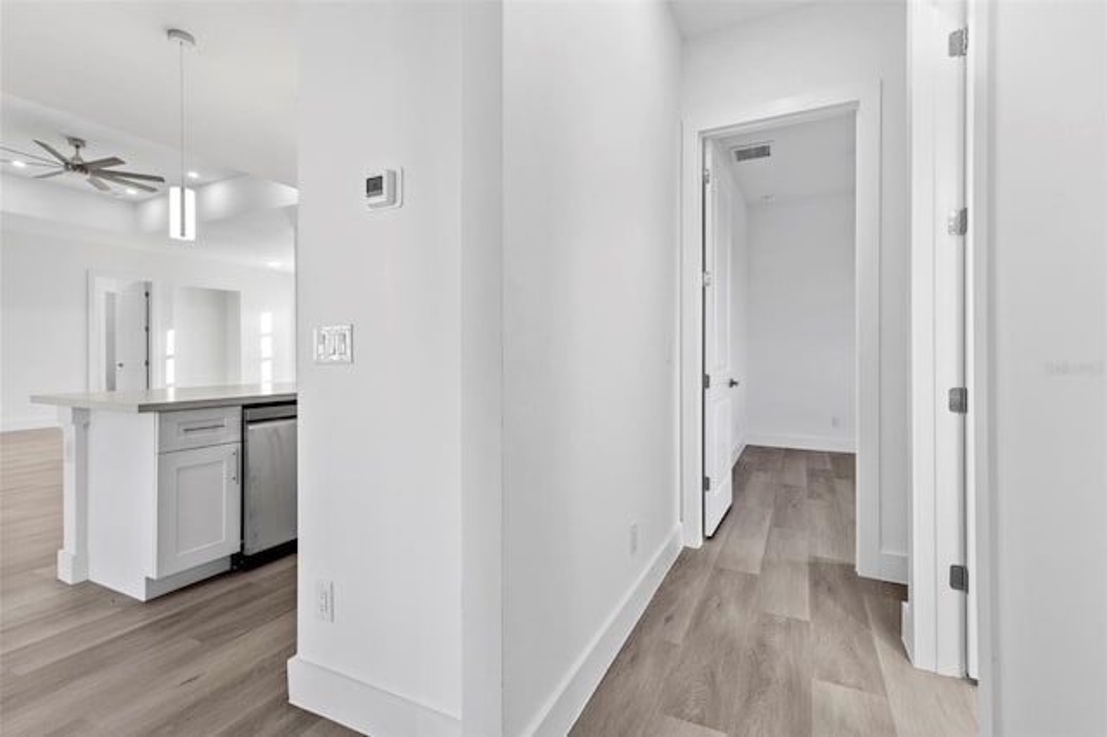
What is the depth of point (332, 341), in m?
1.551
